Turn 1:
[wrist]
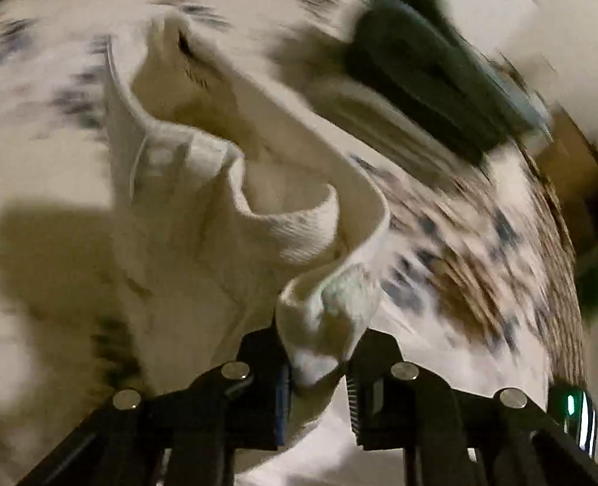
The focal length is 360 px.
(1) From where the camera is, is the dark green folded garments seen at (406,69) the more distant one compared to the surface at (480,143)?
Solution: No.
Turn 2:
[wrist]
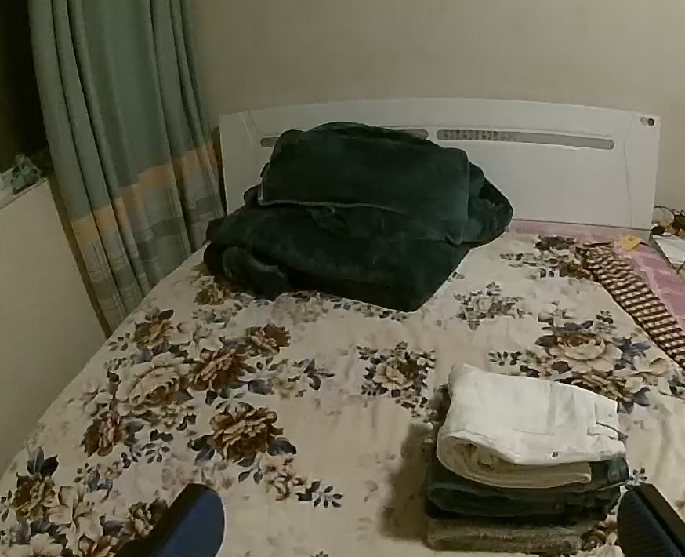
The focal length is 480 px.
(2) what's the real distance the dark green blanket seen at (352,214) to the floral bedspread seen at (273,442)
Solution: 76.1 cm.
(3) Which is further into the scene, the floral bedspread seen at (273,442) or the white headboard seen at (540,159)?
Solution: The white headboard.
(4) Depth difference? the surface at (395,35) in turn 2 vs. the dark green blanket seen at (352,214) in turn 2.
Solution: 26.0 cm.
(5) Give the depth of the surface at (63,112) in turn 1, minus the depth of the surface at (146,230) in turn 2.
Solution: -143.5 cm.
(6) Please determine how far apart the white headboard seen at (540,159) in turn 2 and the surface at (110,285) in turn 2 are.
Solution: 164.2 cm.
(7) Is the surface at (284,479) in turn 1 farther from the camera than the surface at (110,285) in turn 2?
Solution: No.
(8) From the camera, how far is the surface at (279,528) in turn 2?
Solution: 76.1 cm.
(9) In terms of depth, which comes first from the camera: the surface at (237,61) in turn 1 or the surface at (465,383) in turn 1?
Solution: The surface at (465,383) in turn 1.
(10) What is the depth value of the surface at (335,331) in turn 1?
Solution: 8.9 cm.
